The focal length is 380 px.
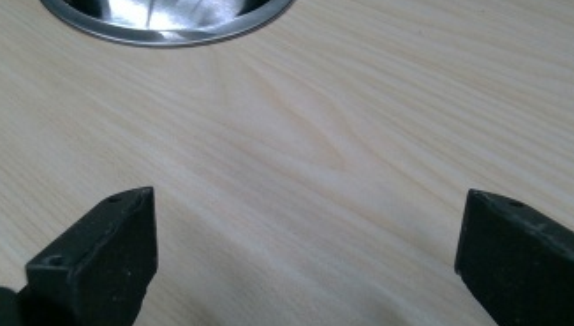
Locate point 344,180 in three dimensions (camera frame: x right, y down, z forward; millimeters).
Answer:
(21, 7, 146)

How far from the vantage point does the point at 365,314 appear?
0.381ft

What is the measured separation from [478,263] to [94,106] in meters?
0.147

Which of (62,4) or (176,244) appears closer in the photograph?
(176,244)

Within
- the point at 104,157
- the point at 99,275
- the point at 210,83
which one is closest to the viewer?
the point at 99,275

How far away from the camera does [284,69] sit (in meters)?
0.180

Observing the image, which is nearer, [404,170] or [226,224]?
[226,224]

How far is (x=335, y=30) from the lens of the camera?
0.202m

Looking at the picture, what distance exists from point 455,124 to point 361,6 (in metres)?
0.091

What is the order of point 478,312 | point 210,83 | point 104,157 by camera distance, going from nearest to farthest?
point 478,312
point 104,157
point 210,83

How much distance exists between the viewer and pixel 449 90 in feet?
0.603

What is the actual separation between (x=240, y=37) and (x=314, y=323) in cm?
13.8

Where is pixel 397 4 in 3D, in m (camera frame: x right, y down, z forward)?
(0.062, -0.090, 0.224)

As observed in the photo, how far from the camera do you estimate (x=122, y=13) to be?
186 mm

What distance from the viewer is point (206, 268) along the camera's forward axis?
0.119m

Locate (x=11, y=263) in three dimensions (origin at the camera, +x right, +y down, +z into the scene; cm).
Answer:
(-8.5, 3.1, 11.3)

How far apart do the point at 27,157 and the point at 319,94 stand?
12.0cm

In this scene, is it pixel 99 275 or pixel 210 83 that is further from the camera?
pixel 210 83

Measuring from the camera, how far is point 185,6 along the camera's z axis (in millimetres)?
194

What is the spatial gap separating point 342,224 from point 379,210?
0.015 metres

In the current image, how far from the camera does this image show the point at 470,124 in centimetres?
17.2

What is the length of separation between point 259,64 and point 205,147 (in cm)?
5.5

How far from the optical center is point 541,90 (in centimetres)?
19.0
